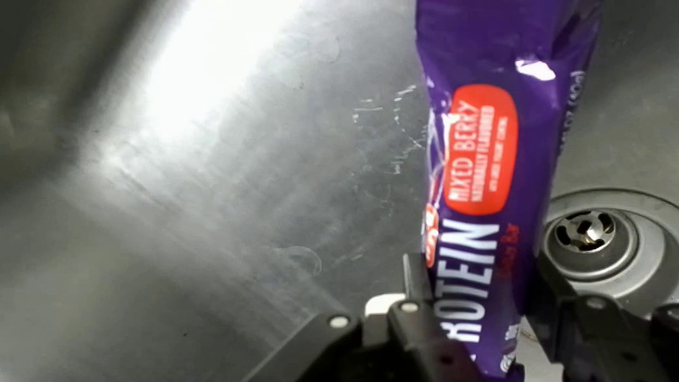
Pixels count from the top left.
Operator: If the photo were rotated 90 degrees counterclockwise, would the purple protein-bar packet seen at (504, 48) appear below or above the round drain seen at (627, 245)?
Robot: Below
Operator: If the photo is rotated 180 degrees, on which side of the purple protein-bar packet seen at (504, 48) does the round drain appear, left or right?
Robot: Left
